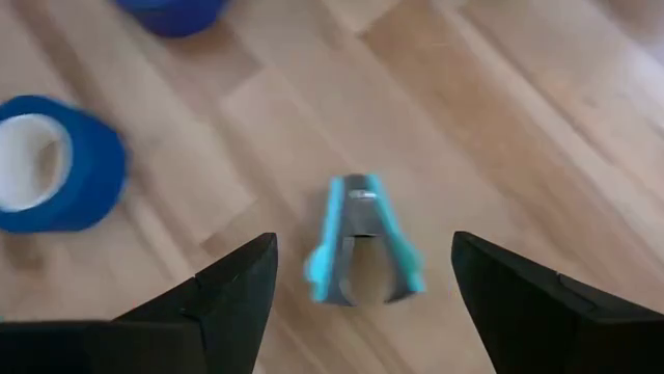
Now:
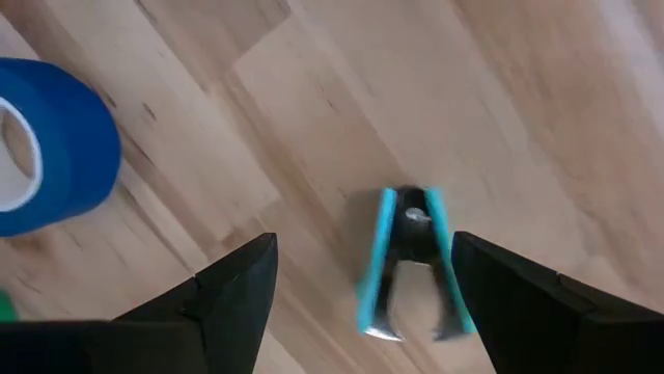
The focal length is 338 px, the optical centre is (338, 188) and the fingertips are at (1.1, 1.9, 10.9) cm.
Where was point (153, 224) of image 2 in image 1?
[143, 235]
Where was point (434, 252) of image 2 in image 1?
[381, 224]
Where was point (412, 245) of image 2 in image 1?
[360, 219]
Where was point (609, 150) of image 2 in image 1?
[507, 141]
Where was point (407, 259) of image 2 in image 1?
[356, 232]
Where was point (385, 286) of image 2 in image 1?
[338, 258]
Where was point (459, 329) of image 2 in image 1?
[405, 290]
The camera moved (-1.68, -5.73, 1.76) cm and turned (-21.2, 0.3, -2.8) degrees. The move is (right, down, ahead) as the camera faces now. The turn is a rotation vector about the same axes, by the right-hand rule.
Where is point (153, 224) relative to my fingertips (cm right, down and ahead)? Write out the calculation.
Same point in image 1: (143, 235)
Lens distortion: small
With the camera's turn undone = (143, 235) rotated by (21.2, -0.3, 2.8) degrees = (137, 98)
Disparity in y = 98 − 224 = -126 px
Pixels from centre = 98 − 188 = -90 px
Depth = (focal length × move down − pixels from centre × move ahead) ÷ disparity = (338 × (-5.73) − (-90) × 1.76) ÷ (-126) = (-1936.74 − (-158.4)) ÷ (-126) = -1778.34 ÷ (-126) = 14.1 cm
Right of the camera = (x − centre x) × depth ÷ focal length = (153 − 338) × 14.1 ÷ 338 = -7.7 cm
Down from the camera = (y − centre y) × depth ÷ focal length = (224 − 188) × 14.1 ÷ 338 = 1.5 cm
Offset = (right, down, depth) − fingertips = (-7.7, 1.5, 14.1) − (1.1, 1.9, 10.9) = (-8.8, -0.4, 3.2) cm
Would the fingertips close on that exact spot? no
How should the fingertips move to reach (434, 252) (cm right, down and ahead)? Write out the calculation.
Same point in image 1: (381, 224)
Lens distortion: small
With the camera's turn undone = (381, 224) rotated by (21.2, -0.3, 2.8) degrees = (382, 99)
Disparity in y = 99 − 252 = -153 px
Pixels from centre = 99 − 188 = -89 px
Depth = (focal length × move down − pixels from centre × move ahead) ÷ disparity = (338 × (-5.73) − (-89) × 1.76) ÷ (-153) = (-1936.74 − (-156.64)) ÷ (-153) = -1780.1 ÷ (-153) = 11.6 cm
Right of the camera = (x − centre x) × depth ÷ focal length = (434 − 338) × 11.6 ÷ 338 = 3.3 cm
Down from the camera = (y − centre y) × depth ÷ focal length = (252 − 188) × 11.6 ÷ 338 = 2.2 cm
Offset = (right, down, depth) − fingertips = (3.3, 2.2, 11.6) − (1.1, 1.9, 10.9) = (2.2, 0.3, 0.7) cm
Would the fingertips close on that exact spot? maybe
